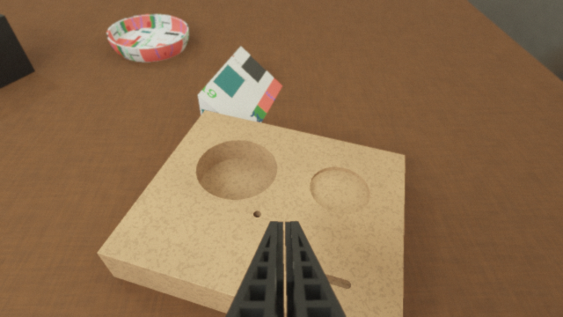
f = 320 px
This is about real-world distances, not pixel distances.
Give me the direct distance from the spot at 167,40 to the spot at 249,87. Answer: 155 millimetres.
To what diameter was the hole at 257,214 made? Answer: 5 millimetres.
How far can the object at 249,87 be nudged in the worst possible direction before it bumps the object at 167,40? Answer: 83 millimetres.
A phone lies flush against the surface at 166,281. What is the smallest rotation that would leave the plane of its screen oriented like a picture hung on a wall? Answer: 0 deg.
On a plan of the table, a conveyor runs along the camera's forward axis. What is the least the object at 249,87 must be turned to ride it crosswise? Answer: 73 deg.
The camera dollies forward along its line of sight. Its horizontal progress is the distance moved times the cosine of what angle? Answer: 45 deg.
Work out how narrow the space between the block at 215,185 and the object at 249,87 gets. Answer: 7 millimetres.
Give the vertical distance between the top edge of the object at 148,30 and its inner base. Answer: 14 millimetres.
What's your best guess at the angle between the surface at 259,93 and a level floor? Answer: 37 deg.
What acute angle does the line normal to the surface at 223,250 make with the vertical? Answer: 0 deg.
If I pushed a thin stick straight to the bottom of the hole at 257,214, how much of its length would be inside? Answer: 5 millimetres.
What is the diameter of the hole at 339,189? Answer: 39 millimetres.
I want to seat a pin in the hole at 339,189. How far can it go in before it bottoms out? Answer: 3 millimetres.
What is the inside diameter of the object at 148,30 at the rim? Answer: 87 millimetres.
